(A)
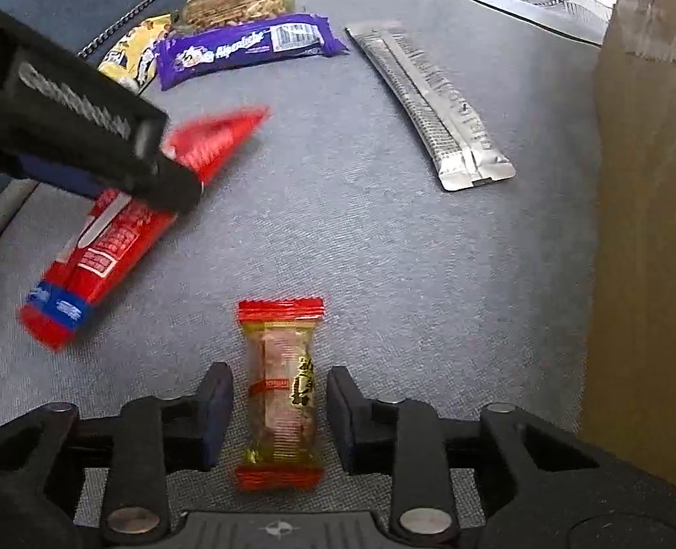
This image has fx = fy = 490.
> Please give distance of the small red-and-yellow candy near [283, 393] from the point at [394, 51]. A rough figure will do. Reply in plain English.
The estimated distance from the point at [394, 51] to the small red-and-yellow candy near [283, 393] is 233 mm.
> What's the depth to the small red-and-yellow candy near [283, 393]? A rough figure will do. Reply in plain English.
The z-distance from the camera to the small red-and-yellow candy near [283, 393] is 145 mm.
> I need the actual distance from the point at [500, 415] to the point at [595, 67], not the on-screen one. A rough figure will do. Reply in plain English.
The estimated distance from the point at [595, 67] to the point at [500, 415] is 299 mm.
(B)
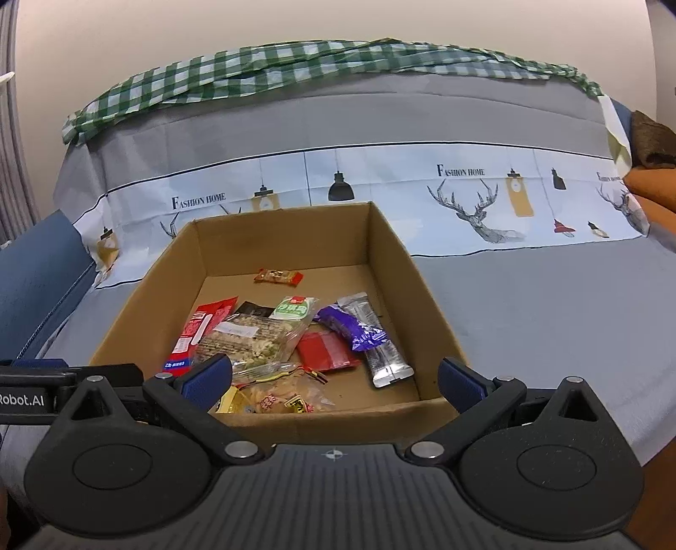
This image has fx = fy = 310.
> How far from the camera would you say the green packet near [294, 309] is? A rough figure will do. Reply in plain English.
The depth of the green packet near [294, 309] is 369 mm.
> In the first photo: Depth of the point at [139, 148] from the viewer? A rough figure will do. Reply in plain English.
The point at [139, 148] has a depth from the camera of 116 mm.
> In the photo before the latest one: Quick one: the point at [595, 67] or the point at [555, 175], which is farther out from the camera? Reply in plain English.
Comparing how far the point at [555, 175] and the point at [595, 67] are from the camera, the farther is the point at [595, 67].
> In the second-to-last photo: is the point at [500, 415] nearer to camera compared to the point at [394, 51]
yes
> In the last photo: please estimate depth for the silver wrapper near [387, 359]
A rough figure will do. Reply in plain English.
Measured from the camera, the silver wrapper near [387, 359] is 306 mm away.
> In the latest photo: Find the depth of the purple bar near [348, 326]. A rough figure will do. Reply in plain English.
Seen from the camera, the purple bar near [348, 326] lies at a depth of 321 mm.
